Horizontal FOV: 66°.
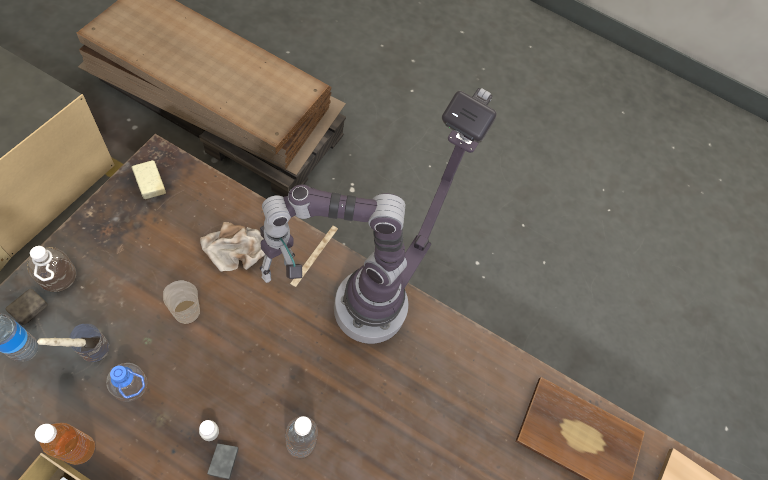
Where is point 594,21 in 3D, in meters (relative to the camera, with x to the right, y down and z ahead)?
(1.093, -1.135, 3.078)

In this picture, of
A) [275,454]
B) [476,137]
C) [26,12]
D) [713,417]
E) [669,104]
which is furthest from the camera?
[669,104]

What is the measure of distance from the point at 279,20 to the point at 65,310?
1971 millimetres

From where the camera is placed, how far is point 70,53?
257.4cm

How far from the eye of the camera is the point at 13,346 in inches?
45.34

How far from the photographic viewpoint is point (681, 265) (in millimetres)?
2534

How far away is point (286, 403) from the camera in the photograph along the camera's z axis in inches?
50.19

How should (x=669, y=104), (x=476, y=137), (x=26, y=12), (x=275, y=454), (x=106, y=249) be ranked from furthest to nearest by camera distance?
(x=669, y=104) > (x=26, y=12) > (x=106, y=249) > (x=275, y=454) > (x=476, y=137)

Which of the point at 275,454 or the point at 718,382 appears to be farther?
the point at 718,382

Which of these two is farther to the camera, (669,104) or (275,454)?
(669,104)

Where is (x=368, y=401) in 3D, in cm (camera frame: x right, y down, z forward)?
(-3.4, 35.5, 130.2)

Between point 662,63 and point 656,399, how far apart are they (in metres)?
1.773

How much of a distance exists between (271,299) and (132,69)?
53.03 inches

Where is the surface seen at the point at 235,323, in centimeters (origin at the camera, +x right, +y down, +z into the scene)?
(-33.5, 18.9, 133.9)

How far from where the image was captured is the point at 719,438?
2.204 meters

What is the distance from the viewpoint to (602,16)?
303.5cm

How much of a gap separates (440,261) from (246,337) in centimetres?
118.1

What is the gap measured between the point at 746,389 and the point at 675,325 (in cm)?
34.5

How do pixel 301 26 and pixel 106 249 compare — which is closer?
pixel 106 249

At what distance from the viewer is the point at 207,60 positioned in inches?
89.39

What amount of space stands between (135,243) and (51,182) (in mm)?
940

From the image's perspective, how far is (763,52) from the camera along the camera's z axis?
2780mm

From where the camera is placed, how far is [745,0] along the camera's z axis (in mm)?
2650
